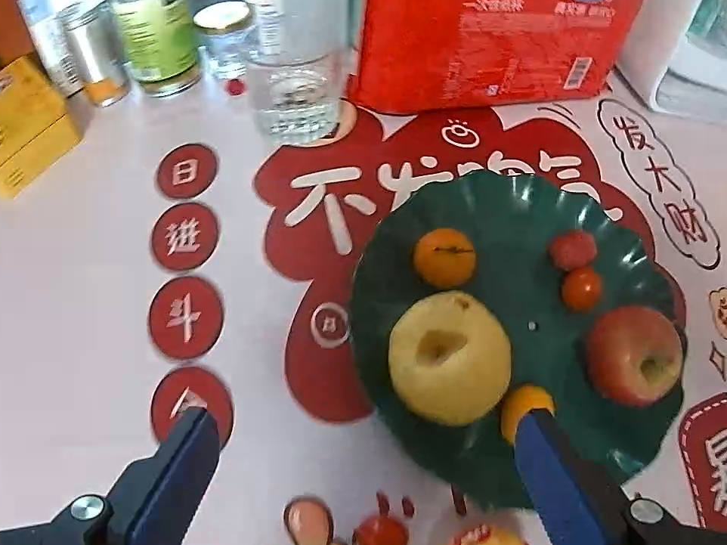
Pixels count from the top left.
**the depth at the yellow pear near <450, 349>?
[1] 9 inches
[2] 14 inches
[3] 6 inches**
1

**open gripper how much for the yellow pear near <450, 349>?
[1] 23 inches
[2] 11 inches
[3] 3 inches
[4] 5 inches**
3

**I need to know which of the yellow box and the cherry tomato near <383, 537> is farther from the camera.
[1] the yellow box
[2] the cherry tomato**
1

**What distance is the red apple near <635, 349> from the camera at?
[1] 5 inches
[2] 3 inches
[3] 10 inches
[4] 18 inches**
3

